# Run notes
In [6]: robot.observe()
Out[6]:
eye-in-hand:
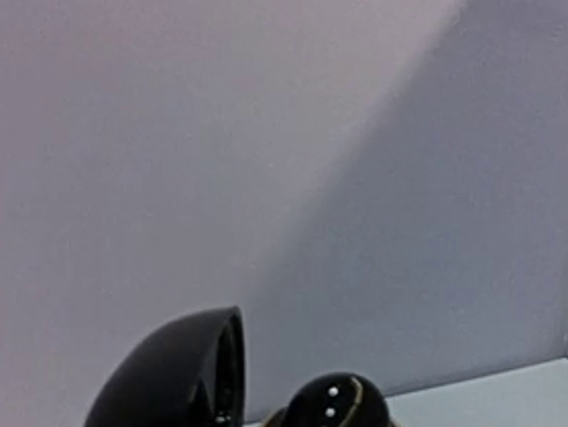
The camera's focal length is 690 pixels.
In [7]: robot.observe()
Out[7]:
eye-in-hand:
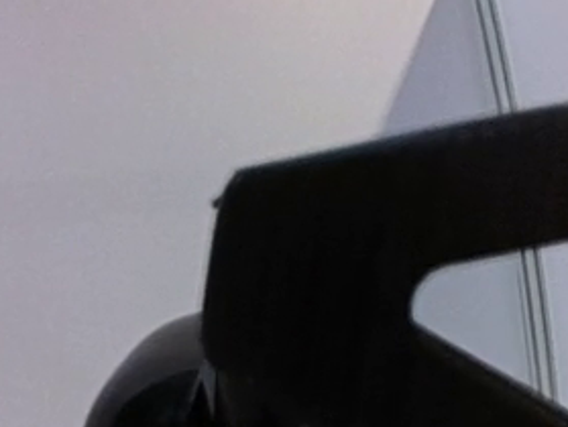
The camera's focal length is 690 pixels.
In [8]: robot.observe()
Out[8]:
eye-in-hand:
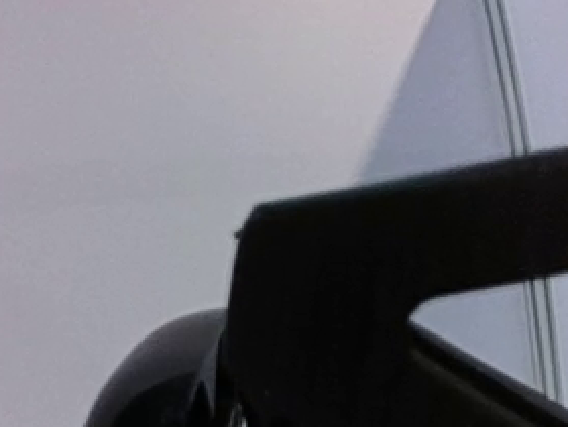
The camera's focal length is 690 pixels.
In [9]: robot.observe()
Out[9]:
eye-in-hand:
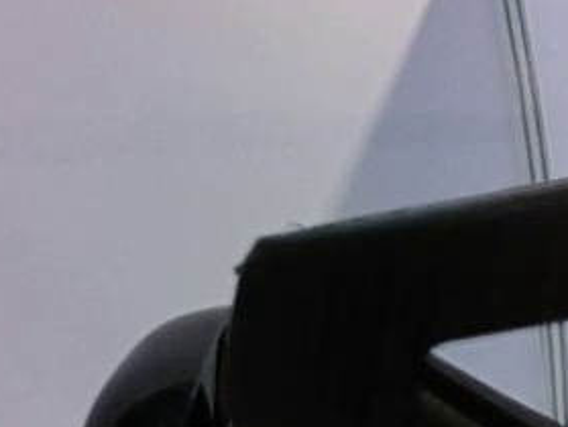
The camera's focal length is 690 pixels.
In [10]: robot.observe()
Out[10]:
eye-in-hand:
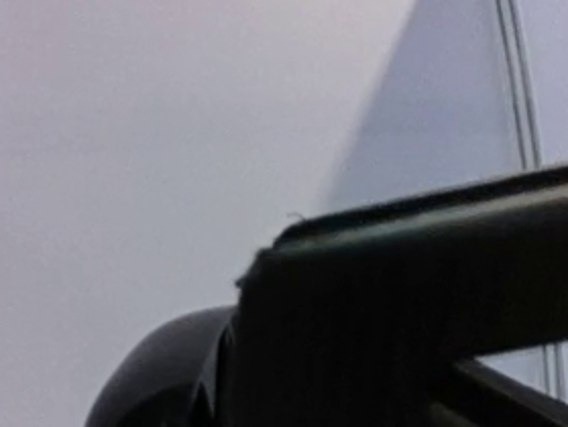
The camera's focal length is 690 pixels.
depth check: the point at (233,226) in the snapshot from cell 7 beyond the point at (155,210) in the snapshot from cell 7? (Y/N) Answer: N
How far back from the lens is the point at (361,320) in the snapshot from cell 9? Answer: The photo places the point at (361,320) in the snapshot from cell 9 at a depth of 2.0in.
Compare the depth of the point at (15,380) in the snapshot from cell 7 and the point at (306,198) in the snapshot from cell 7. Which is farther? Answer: Between the point at (15,380) in the snapshot from cell 7 and the point at (306,198) in the snapshot from cell 7, the greater distance from the camera belongs to the point at (15,380) in the snapshot from cell 7.
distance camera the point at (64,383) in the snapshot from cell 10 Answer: The scene depth at the point at (64,383) in the snapshot from cell 10 is 24.6in.
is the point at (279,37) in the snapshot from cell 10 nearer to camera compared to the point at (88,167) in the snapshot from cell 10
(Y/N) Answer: N
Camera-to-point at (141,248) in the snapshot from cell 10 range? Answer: Looking through the camera, the point at (141,248) in the snapshot from cell 10 is about 26.8in away.
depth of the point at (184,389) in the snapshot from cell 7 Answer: The scene depth at the point at (184,389) in the snapshot from cell 7 is 3.0in.
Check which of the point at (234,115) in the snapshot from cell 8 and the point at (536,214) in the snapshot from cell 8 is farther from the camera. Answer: Seen from the camera, of the point at (234,115) in the snapshot from cell 8 and the point at (536,214) in the snapshot from cell 8 the further one is the point at (234,115) in the snapshot from cell 8.
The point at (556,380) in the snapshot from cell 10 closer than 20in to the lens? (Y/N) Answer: N
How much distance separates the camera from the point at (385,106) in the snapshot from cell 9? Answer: The photo places the point at (385,106) in the snapshot from cell 9 at a depth of 34.4in.
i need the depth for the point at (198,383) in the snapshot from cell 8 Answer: The distance between the lens and the point at (198,383) in the snapshot from cell 8 is 3.0in.
